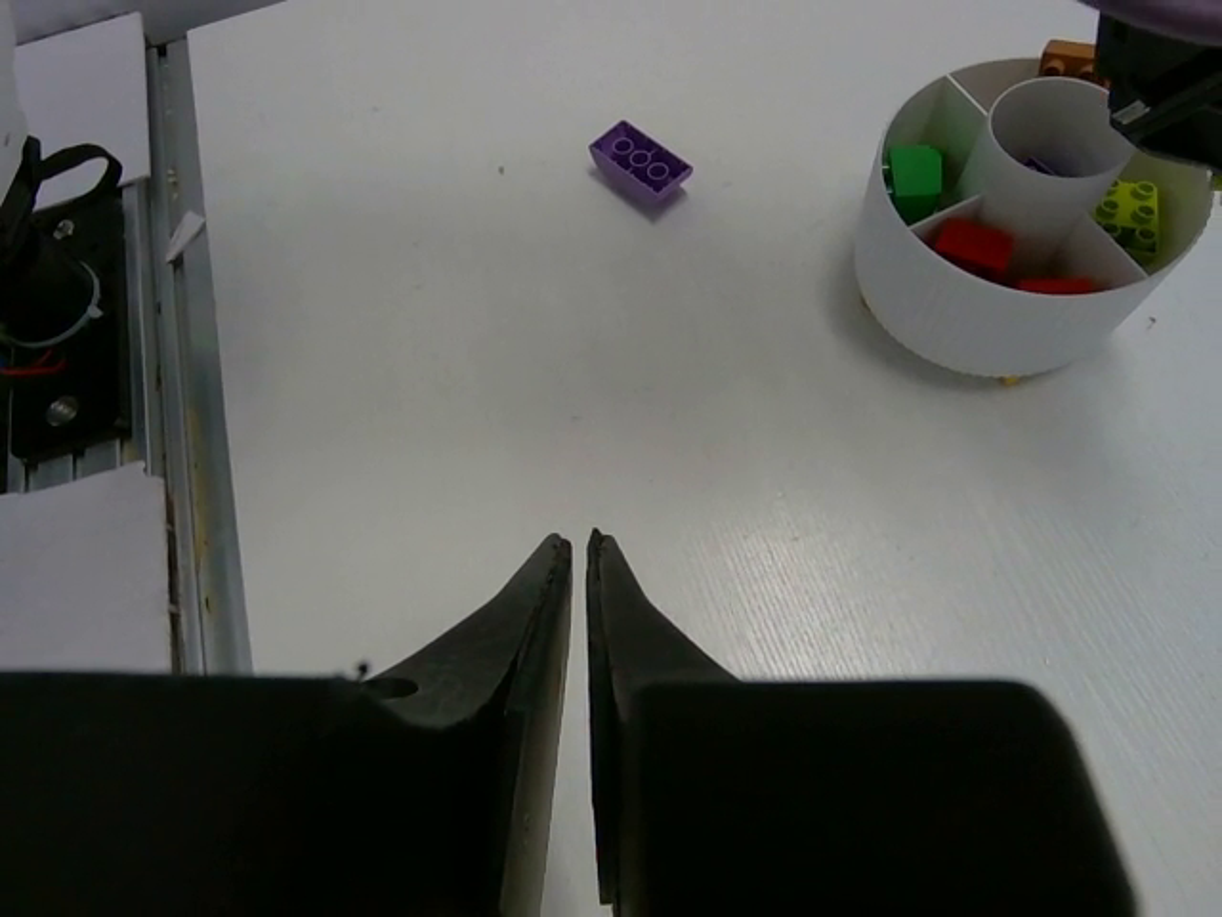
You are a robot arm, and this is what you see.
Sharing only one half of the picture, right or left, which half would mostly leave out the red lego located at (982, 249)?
Left
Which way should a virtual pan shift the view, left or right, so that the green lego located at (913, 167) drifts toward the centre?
Right
